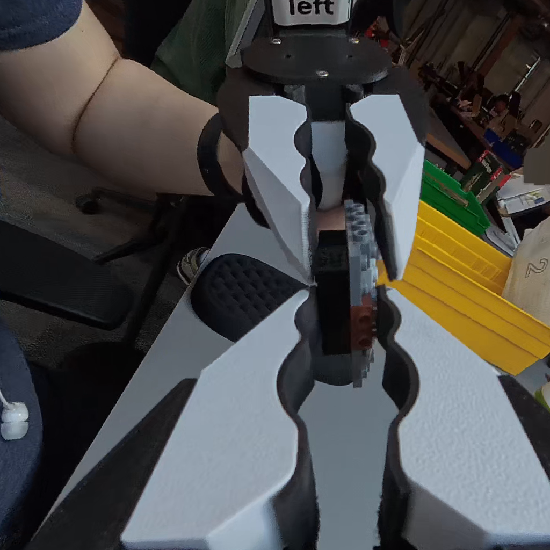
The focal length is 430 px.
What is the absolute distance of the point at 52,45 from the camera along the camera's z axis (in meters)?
0.360

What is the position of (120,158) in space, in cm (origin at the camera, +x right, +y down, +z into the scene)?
(-12.0, -9.1, 39.6)

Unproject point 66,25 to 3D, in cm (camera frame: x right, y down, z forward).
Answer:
(-13.9, -17.0, 35.9)

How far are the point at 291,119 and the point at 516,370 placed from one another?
58.5 centimetres

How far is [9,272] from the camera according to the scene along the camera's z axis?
468 mm

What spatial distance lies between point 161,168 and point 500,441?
354 millimetres

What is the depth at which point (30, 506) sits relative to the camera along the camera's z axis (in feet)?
0.923

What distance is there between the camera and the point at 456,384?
8.4 centimetres

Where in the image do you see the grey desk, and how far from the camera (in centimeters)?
(156,378), 33.9 centimeters

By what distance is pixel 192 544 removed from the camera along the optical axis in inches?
2.44

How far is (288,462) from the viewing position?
72 mm

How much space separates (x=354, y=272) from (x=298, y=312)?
0.020 meters

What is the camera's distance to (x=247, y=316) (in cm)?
41.4

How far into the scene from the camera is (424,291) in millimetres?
561

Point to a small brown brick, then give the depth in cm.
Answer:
[363, 321], 12.8 cm
